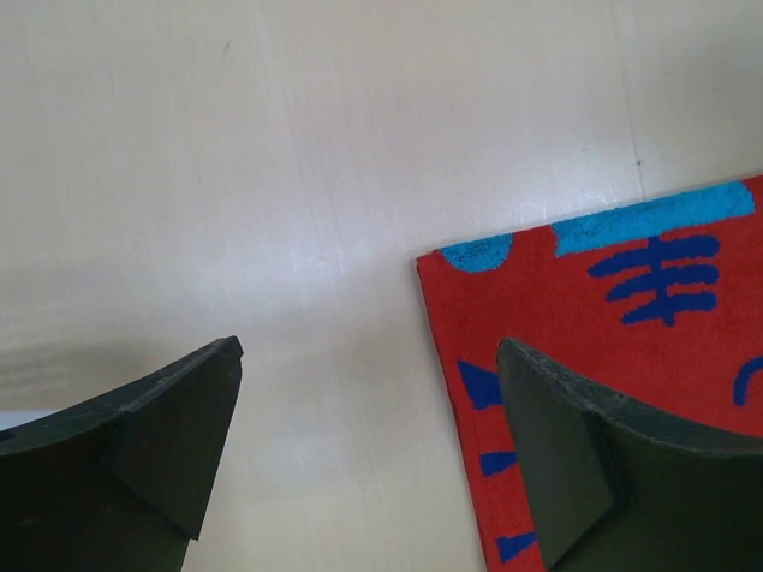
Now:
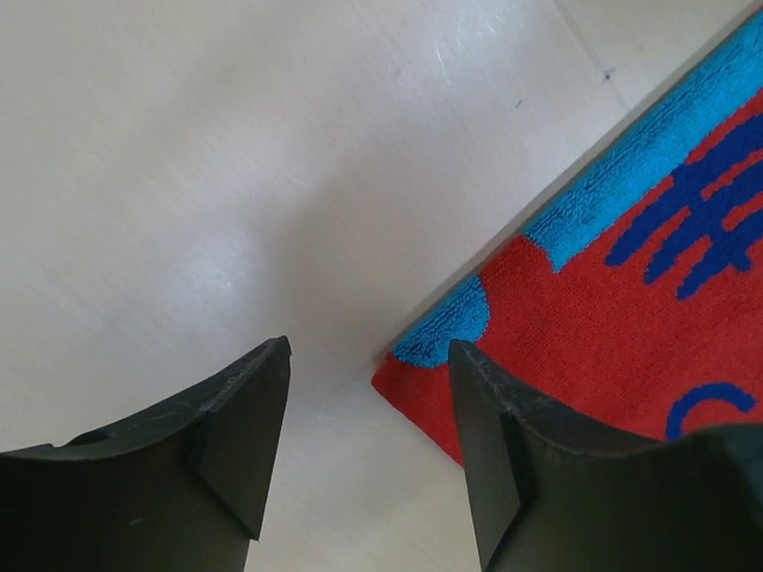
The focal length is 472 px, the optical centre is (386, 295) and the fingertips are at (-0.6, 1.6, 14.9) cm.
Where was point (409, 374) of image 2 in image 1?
[442, 265]
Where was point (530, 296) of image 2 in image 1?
[534, 260]
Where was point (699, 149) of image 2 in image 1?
[670, 234]
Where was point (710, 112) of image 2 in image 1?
[683, 214]
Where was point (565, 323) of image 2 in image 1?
[546, 294]
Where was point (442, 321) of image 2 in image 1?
[478, 244]
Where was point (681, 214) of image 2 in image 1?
[645, 268]
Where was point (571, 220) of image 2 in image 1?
[579, 227]
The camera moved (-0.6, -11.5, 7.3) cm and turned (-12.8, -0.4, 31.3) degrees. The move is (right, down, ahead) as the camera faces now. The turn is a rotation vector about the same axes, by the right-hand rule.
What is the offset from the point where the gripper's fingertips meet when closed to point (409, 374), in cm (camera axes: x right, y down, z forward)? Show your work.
Match in image 1: (442, 265)
Lens distortion: small
With the camera's turn undone = (442, 265) rotated by (12.8, 0.4, -31.3) degrees = (394, 134)
Shift in y = 134 - 374 = -240 px
Pixels from centre = 134 - 295 = -161 px
Depth = (focal length * move down - pixels from centre * move ahead) / shift = (472 * (-11.5) - (-161) * 7.3) / (-240) = (-5428 - (-1175.3)) / (-240) = -4252.7 / (-240) = 17.7 cm
Right of the camera = (x - centre x) * depth / focal length = (409 - 386) * 17.7 / 472 = 0.9 cm
Down from the camera = (y - centre y) * depth / focal length = (374 - 295) * 17.7 / 472 = 3.0 cm
From the fingertips = (right, down, depth) - fingertips = (0.9, 3.0, 17.7) - (-0.6, 1.6, 14.9) = (1.5, 1.4, 2.8) cm
Would the fingertips close on that exact spot? no
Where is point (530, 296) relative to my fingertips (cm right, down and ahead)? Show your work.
Match in image 1: (534, 260)
Lens distortion: small
With the camera's turn undone = (534, 260) rotated by (12.8, 0.4, -31.3) degrees = (475, 76)
Shift in y = 76 - 296 = -220 px
Pixels from centre = 76 - 295 = -219 px
Depth = (focal length * move down - pixels from centre * move ahead) / shift = (472 * (-11.5) - (-219) * 7.3) / (-220) = (-5428 - (-1598.7)) / (-220) = -3829.3 / (-220) = 17.4 cm
Right of the camera = (x - centre x) * depth / focal length = (530 - 386) * 17.4 / 472 = 5.3 cm
Down from the camera = (y - centre y) * depth / focal length = (296 - 295) * 17.4 / 472 = 0.0 cm
From the fingertips = (right, down, depth) - fingertips = (5.3, 0.0, 17.4) - (-0.6, 1.6, 14.9) = (5.9, -1.6, 2.5) cm
Would the fingertips close on that exact spot? no
